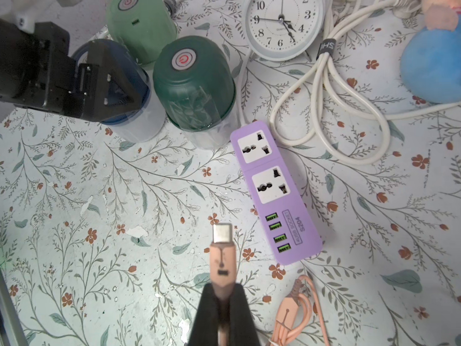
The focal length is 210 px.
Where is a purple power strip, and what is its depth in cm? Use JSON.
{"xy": [292, 235], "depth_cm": 21.0}
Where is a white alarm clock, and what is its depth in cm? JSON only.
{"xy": [282, 23], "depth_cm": 27.1}
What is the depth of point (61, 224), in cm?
30.8
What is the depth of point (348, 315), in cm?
20.3
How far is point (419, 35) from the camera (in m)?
0.222
